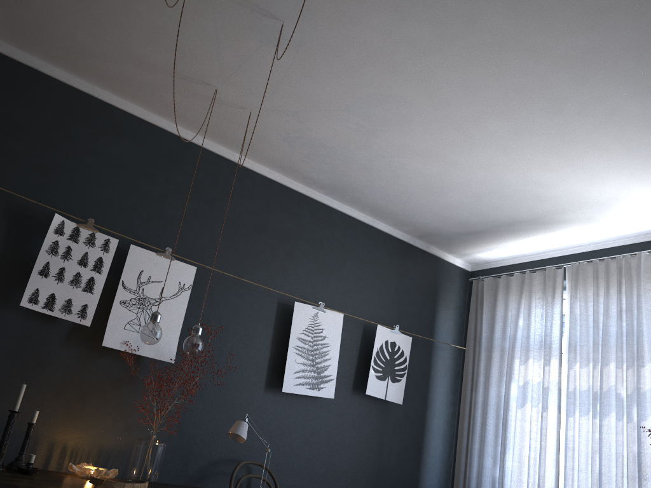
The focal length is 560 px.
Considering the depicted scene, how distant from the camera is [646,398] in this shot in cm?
373

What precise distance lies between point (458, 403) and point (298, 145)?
2.85 metres

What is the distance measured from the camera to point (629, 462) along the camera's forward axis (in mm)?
3653

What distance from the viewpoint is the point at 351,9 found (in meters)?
2.61

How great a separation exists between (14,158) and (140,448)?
6.00 feet

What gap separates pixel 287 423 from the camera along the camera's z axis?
161 inches

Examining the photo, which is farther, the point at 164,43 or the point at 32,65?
the point at 32,65

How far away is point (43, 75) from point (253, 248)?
1744 mm

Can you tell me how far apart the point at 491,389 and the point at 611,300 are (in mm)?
1237

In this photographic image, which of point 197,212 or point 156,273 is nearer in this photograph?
point 156,273

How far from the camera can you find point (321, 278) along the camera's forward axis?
14.7 feet

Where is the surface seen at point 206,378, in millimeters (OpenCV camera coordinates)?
(-797, 839, 3771)

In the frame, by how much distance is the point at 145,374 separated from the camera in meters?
3.54

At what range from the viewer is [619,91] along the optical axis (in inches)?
112

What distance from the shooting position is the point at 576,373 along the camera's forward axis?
4.19m

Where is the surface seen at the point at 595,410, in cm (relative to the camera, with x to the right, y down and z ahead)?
(189, 111, 395)

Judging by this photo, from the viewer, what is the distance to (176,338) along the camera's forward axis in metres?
3.59

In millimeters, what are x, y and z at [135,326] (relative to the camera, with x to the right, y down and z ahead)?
(-1163, 449, 3454)

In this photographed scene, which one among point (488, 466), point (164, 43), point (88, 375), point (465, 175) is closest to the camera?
point (164, 43)

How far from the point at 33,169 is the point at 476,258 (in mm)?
3803

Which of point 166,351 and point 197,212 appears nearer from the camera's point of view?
point 166,351

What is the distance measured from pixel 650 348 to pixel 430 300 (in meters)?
1.85

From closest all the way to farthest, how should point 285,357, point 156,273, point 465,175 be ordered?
point 156,273
point 465,175
point 285,357
